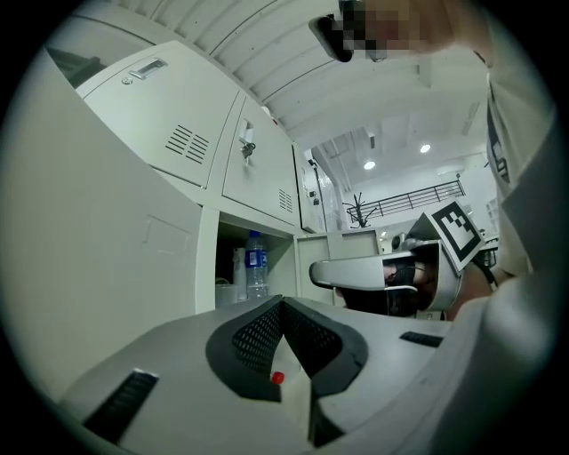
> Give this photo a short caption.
Gripper facing an open locker
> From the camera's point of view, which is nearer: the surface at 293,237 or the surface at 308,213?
Checking the surface at 293,237 against the surface at 308,213, the one with less depth is the surface at 293,237.
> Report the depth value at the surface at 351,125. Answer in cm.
Measured from the camera, the surface at 351,125 is 115.1 cm away.
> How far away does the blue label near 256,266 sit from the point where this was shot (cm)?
The blue label near 256,266 appears at a camera distance of 35.5 cm.
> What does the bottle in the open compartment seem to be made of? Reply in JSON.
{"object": "bottle", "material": "clear plastic"}
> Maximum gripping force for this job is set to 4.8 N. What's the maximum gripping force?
4.8 N
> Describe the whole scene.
A wide-angle camera looks past dark gripper fingers toward a bank of pale metal lockers, one of them open with a bottle inside. On the right is a gripper-like device with a black-and-white square marker, along with part of a person. Behind are a white ceiling with lights and a dark railing.
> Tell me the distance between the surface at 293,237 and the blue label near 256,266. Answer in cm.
The estimated distance from the blue label near 256,266 to the surface at 293,237 is 13.7 cm.
